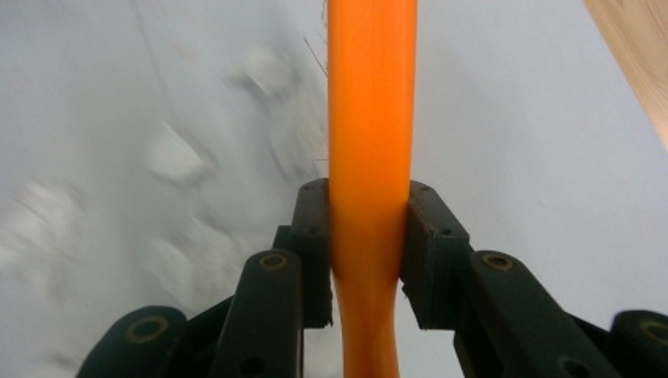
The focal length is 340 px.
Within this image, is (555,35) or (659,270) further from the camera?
(555,35)

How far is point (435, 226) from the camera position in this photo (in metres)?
0.08

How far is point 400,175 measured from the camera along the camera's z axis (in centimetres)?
8.9

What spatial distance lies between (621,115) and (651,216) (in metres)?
0.07

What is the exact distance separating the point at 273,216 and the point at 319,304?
135 millimetres

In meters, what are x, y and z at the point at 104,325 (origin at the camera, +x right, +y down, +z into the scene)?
(-0.130, 0.078, 0.194)

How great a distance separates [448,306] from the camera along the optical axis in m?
0.08

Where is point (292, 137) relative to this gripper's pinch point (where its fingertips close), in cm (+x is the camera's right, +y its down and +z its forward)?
(-3.5, -3.9, 10.7)

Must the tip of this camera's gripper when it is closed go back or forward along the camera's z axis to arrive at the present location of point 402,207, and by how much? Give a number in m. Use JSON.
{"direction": "back", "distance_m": 0.021}

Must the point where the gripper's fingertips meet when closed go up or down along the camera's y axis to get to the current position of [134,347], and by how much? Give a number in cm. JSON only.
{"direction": "down", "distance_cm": 1.8}

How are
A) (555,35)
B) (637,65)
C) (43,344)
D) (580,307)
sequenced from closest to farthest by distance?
(43,344), (580,307), (555,35), (637,65)

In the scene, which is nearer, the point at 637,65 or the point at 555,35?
the point at 555,35

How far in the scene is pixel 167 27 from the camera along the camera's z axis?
8.98 inches

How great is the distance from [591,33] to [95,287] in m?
0.37

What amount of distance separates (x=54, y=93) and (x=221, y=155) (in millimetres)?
113

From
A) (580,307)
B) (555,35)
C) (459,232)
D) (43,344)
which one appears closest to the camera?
(459,232)

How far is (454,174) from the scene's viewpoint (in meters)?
0.22

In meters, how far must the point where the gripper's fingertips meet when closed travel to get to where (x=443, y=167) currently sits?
0.13

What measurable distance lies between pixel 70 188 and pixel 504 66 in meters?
0.29

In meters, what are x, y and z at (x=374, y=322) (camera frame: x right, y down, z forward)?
(0.011, 0.037, 0.096)

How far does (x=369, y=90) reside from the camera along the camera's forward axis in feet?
0.27

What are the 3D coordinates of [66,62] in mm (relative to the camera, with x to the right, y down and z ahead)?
(-172, -82, 220)

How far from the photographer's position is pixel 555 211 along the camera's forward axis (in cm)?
22.2

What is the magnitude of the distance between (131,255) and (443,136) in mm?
207

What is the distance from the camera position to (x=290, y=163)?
0.22 meters

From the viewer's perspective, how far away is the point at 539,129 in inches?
9.09

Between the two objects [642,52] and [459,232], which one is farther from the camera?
[642,52]
